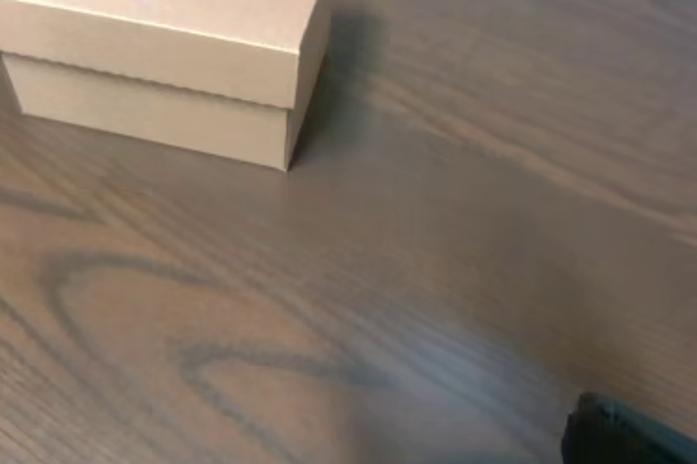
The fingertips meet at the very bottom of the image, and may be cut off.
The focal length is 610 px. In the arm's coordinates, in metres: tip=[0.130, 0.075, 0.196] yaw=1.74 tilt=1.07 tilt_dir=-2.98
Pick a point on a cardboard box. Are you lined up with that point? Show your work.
Cardboard box: pixel (149, 0)
Where the gripper would land if lowered straight down: below the picture
Error right in the picture ≈ -0.065 m
Error up in the picture ≈ 0.266 m
Picture right, in the arm's axes = (cos(yaw), sin(yaw)) = (cos(1.74), sin(1.74)) = (-0.168, 0.986)
Picture up, in the arm's axes = (-sin(yaw), cos(yaw)) = (-0.986, -0.168)
Move = error right × picture right + error up × picture up = -0.065 × (-0.168, 0.986) + 0.266 × (-0.986, -0.168) = (-0.251, -0.109) m
Goal = tip + move = (0.130, 0.075) + (-0.251, -0.109) = (-0.121, -0.034) m
Length of the move = √((-0.251)² + (-0.109)²) = 0.274 m
Lined up (within 0.02 m)? 0.274 ≥ 0.02, so no
